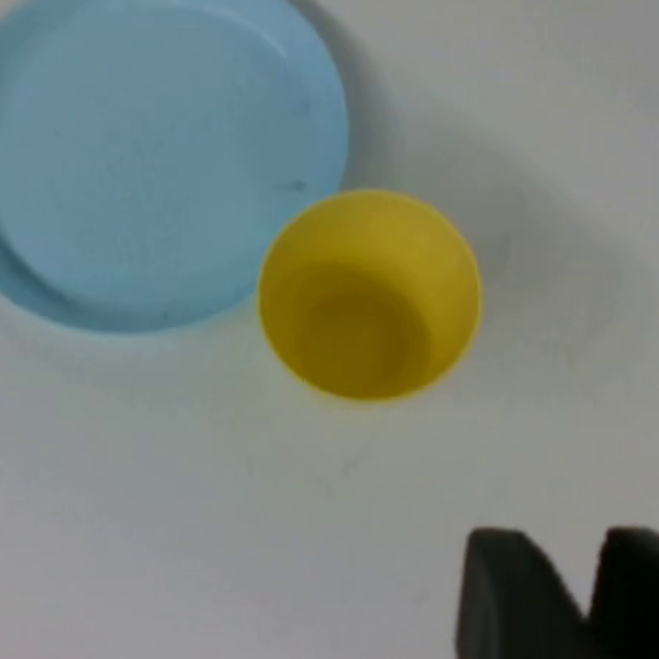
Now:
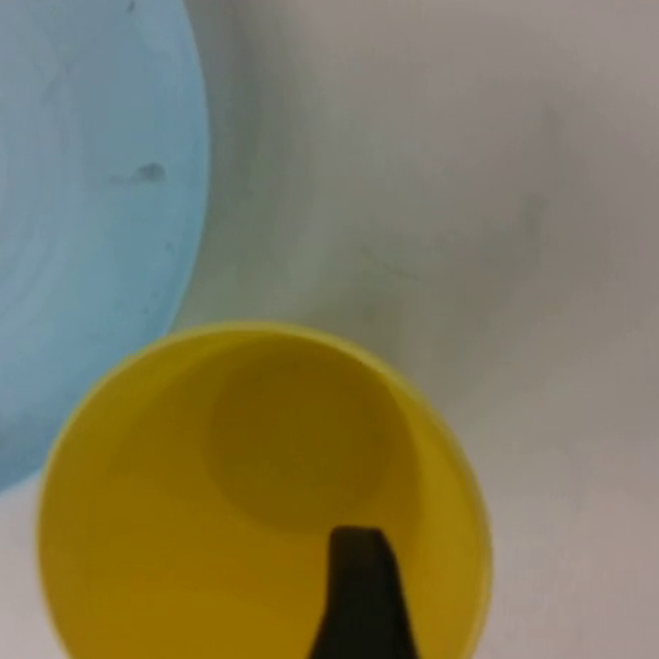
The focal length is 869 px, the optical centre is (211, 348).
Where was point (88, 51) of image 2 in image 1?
[275, 120]
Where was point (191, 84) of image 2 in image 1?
[333, 145]
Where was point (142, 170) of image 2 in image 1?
[294, 183]
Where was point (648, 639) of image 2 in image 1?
[548, 527]
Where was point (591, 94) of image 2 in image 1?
[546, 204]
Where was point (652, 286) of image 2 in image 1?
[569, 313]
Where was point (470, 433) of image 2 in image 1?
[455, 381]
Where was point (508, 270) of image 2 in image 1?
[489, 289]
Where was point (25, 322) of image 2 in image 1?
[196, 261]
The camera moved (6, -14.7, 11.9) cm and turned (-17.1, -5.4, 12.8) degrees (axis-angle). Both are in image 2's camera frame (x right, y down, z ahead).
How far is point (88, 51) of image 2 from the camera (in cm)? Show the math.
In image 1: (275, 120)
Lens distortion: small
Without the rotation = (275, 120) rotated by (17.1, 5.4, -12.8) degrees = (281, -213)
Disparity in y = -213 - 51 = -264 px
Pixels from centre = -213 - 348 = -561 px
Depth = (focal length * move down - pixels from centre * move ahead) / disparity = (869 * (-14.7) - (-561) * 11.9) / (-264) = (-12774.3 - (-6675.9)) / (-264) = -6098.4 / (-264) = 23.1 cm
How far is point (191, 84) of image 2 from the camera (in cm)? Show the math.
In image 1: (333, 145)
Lens distortion: small
Without the rotation = (333, 145) rotated by (17.1, 5.4, -12.8) degrees = (352, -200)
Disparity in y = -200 - 84 = -284 px
Pixels from centre = -200 - 348 = -548 px
Depth = (focal length * move down - pixels from centre * move ahead) / disparity = (869 * (-14.7) - (-548) * 11.9) / (-284) = (-12774.3 - (-6521.2)) / (-284) = -6253.1 / (-284) = 22.0 cm
